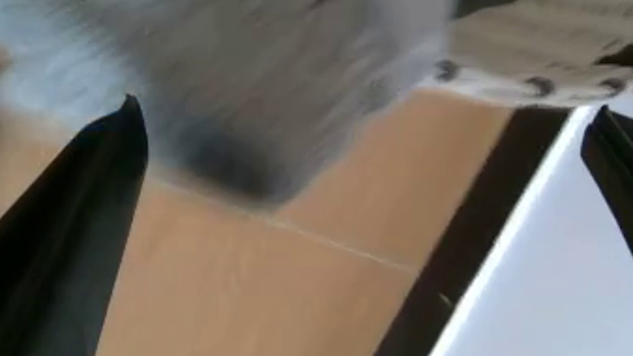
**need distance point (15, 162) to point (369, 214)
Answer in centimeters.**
roughly 42.2 cm

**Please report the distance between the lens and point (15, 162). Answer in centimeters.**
roughly 58.7 cm

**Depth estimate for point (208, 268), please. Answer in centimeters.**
roughly 71.6 cm

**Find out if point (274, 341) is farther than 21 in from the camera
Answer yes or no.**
yes

